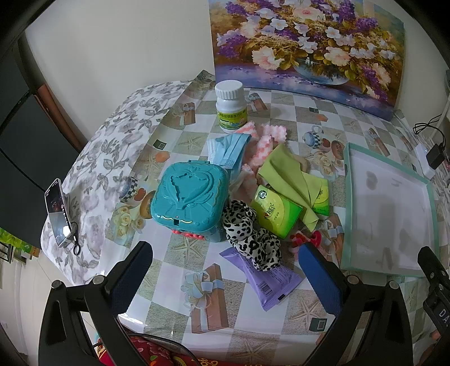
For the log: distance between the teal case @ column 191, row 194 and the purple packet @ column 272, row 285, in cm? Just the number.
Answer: 14.3
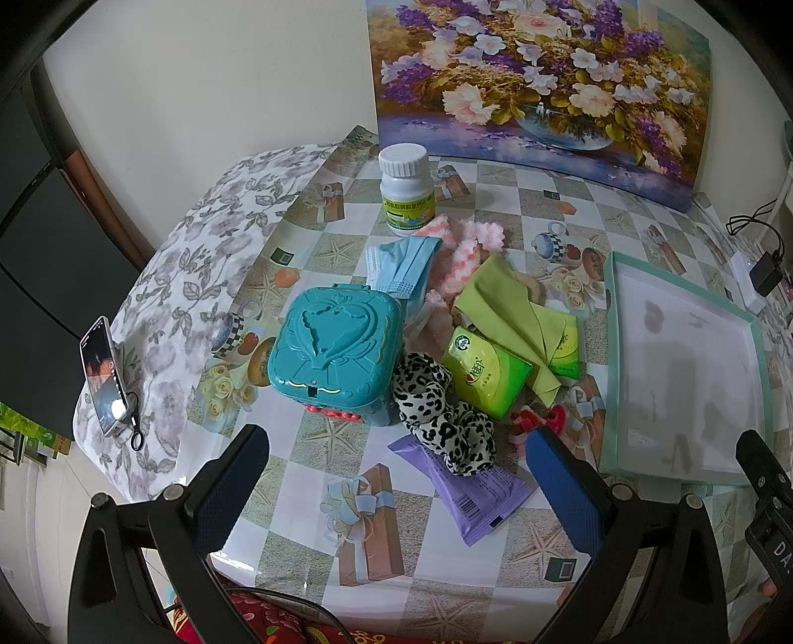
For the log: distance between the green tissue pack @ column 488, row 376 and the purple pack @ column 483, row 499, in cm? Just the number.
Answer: 8.8
